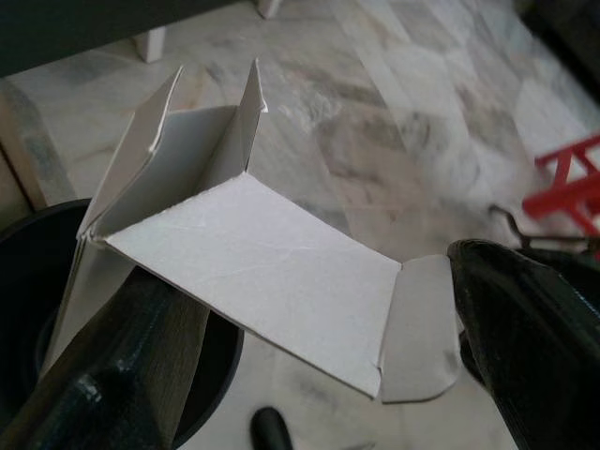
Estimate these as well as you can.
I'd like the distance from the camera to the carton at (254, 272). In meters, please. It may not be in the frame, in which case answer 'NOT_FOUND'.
0.08 meters

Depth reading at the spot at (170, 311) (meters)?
0.07 meters

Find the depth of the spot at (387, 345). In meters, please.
0.09 meters

